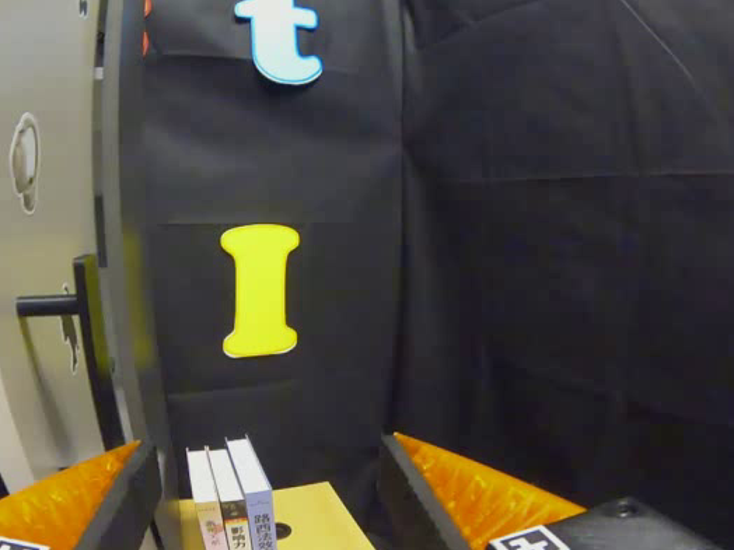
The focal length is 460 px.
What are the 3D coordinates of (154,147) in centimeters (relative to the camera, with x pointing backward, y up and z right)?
(-75.1, 27.6, -39.6)

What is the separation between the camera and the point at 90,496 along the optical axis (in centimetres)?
9.3

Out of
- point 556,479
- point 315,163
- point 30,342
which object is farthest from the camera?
point 315,163

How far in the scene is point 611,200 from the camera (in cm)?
60.4

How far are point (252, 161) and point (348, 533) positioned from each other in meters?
0.816

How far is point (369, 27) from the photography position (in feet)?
3.129

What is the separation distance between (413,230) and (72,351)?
87.0cm

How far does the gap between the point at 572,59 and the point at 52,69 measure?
733 mm

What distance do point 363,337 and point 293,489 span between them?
412 mm

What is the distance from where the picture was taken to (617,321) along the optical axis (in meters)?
0.607

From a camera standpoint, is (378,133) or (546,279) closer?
(546,279)

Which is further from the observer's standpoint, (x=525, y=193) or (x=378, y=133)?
(x=378, y=133)

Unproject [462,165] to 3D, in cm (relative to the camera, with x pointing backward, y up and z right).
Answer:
(-87.2, 24.2, 20.1)

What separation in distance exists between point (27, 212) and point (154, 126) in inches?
27.70

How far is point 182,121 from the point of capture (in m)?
0.769

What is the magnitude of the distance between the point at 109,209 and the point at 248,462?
1.373ft

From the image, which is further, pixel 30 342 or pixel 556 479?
pixel 556 479

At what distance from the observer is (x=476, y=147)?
834 millimetres

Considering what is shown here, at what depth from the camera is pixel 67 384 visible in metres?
0.199

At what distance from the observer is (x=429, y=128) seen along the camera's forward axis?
95.0 cm

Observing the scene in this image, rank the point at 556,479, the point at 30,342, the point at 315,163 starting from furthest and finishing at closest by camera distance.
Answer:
the point at 315,163 > the point at 556,479 > the point at 30,342

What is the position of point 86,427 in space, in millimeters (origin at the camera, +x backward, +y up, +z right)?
(-223, -113, -165)

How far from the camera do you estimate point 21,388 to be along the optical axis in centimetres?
13.1
